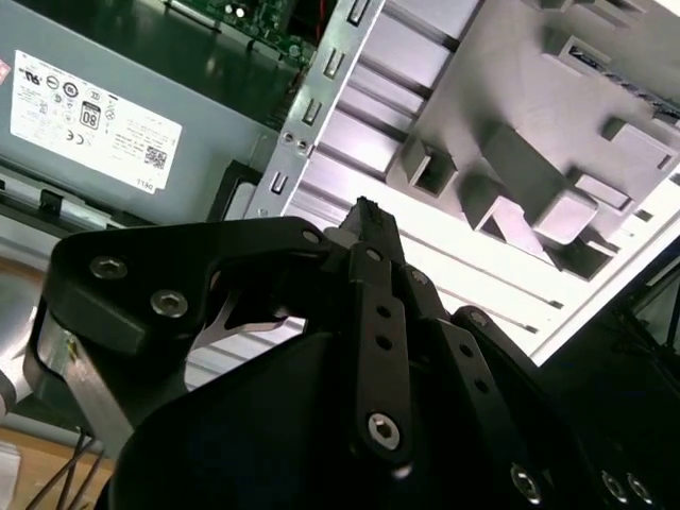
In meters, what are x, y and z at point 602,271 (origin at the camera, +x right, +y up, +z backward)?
(0.267, -0.020, -0.422)

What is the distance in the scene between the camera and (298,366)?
0.262ft

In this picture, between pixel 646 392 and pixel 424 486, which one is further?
pixel 646 392

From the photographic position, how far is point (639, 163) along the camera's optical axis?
354mm

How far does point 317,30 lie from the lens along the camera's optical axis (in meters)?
0.176

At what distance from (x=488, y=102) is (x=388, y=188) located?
0.108 m

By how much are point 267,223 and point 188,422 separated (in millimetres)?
63

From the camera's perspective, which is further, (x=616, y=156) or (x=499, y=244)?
(x=499, y=244)

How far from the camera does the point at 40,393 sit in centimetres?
8.5

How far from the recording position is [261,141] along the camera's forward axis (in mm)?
205

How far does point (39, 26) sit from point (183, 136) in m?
0.073

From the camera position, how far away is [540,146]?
0.350 metres

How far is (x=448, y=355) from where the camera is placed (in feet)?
0.299

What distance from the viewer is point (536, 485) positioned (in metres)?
0.066

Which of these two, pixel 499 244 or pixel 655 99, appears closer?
pixel 655 99

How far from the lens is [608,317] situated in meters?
1.396

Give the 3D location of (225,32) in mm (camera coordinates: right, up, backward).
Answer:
(-85, 165, -314)

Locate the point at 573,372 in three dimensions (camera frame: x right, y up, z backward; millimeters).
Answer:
(879, -453, -1564)

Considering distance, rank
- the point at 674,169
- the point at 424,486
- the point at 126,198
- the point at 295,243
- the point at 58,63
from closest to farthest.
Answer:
the point at 424,486 → the point at 295,243 → the point at 58,63 → the point at 126,198 → the point at 674,169

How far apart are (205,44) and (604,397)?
75.10 inches

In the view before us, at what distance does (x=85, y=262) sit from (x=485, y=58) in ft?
1.068

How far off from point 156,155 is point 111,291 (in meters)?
0.158

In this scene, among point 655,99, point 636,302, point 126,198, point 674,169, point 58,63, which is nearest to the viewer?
point 58,63
